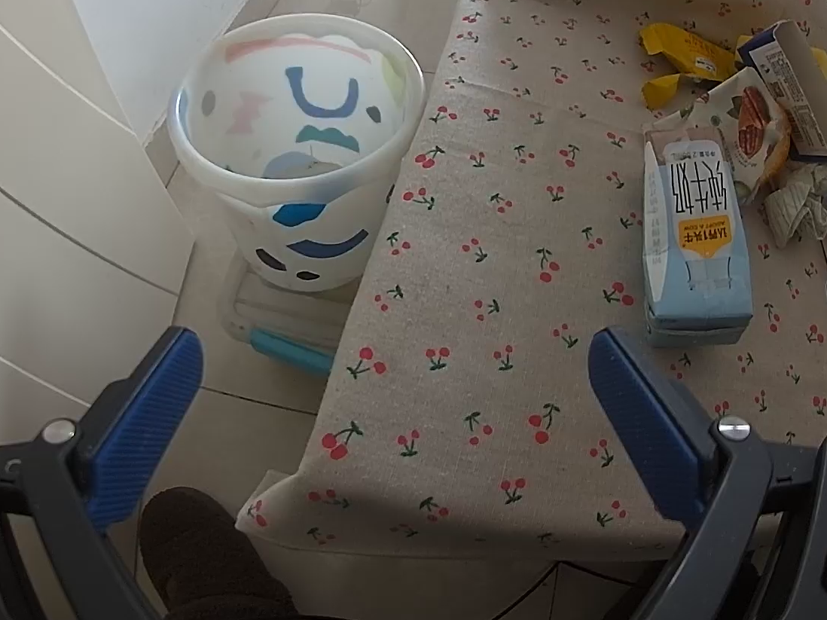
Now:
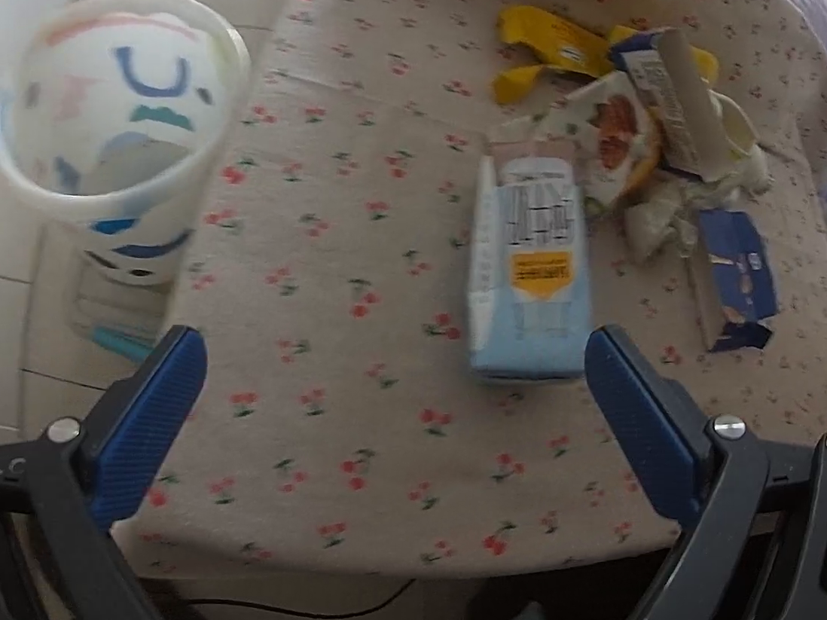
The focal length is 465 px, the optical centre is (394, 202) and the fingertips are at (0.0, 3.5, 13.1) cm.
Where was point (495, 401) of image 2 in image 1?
[667, 365]
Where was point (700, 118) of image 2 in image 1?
[822, 102]
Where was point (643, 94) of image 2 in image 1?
[771, 86]
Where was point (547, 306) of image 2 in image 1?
[712, 262]
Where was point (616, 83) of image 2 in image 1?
[747, 77]
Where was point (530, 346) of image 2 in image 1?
[701, 296]
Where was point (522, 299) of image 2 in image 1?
[690, 258]
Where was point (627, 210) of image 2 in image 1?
[768, 198]
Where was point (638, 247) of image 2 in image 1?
[779, 231]
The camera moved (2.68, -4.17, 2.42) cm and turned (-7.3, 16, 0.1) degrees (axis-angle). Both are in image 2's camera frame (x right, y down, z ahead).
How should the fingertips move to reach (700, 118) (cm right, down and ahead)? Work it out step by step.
Match in image 1: (822, 102)
Lens distortion: too large to triangulate
Depth ≈ 21.3 cm
Right of the camera ≈ 16.9 cm
Down from the camera ≈ -4.6 cm
From the fingertips = (right, down, depth) − fingertips = (16.9, -4.6, 21.3) − (0.0, 3.5, 13.1) = (16.9, -8.1, 8.2) cm
Between the fingers? no
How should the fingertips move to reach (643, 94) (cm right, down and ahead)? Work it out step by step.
Match in image 1: (771, 86)
Lens distortion: too large to triangulate
Depth ≈ 24.4 cm
Right of the camera ≈ 14.9 cm
Down from the camera ≈ -6.5 cm
From the fingertips = (right, down, depth) − fingertips = (14.9, -6.5, 24.4) − (0.0, 3.5, 13.1) = (14.9, -10.0, 11.3) cm
Between the fingers? no
